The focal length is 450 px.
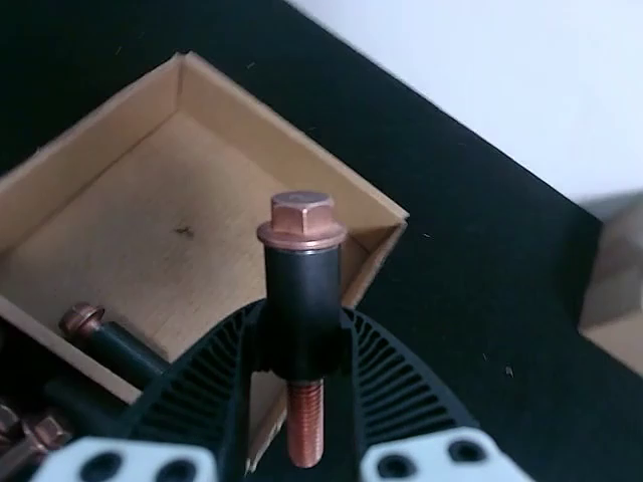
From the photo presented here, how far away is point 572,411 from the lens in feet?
0.948

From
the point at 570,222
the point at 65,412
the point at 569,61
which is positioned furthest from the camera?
the point at 570,222

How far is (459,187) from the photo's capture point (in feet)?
1.151

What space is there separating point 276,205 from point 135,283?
0.533ft

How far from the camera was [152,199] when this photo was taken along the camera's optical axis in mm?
267

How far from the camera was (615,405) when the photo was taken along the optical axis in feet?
0.987

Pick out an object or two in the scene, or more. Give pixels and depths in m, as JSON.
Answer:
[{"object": "shallow brown cardboard box", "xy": [122, 226], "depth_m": 0.254}, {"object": "black cylindrical sleeve", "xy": [298, 291], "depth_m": 0.113}, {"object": "copper hex-head bolt", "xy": [302, 215], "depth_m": 0.108}]

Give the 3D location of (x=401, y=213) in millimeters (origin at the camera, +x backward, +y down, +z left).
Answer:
(-273, -17, -41)

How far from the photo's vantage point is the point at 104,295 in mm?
235

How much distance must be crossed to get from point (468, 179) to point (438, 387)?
0.288m

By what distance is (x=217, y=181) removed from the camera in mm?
286

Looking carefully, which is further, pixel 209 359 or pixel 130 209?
pixel 130 209

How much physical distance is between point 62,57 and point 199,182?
128 millimetres

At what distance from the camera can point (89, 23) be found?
1.047 feet

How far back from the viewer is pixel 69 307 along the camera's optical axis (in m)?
0.227

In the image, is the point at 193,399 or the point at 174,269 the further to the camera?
the point at 174,269

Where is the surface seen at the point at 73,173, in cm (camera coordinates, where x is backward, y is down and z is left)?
(-23.8, -3.5, 13.5)

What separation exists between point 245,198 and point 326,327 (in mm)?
183
